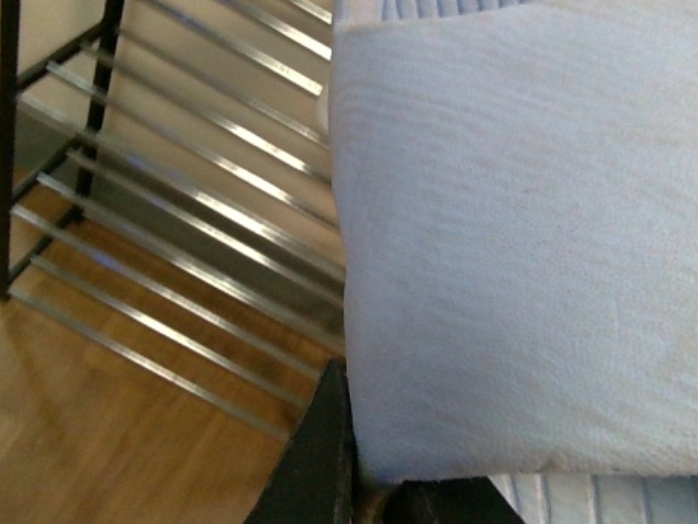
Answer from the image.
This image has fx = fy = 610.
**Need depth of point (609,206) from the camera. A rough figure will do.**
73 mm

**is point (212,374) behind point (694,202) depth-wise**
yes

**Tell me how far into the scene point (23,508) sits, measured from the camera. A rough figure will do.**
536 mm

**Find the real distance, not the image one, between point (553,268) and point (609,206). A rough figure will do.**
11 mm

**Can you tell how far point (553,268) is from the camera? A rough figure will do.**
71 mm

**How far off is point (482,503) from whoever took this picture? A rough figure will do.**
66 mm

